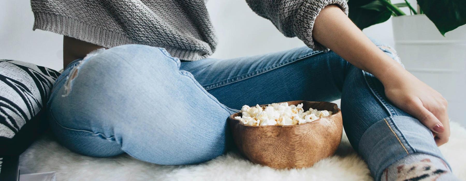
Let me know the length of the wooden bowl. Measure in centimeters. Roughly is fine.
Approximately 17 cm
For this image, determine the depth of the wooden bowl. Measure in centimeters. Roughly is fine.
Approximately 64 cm
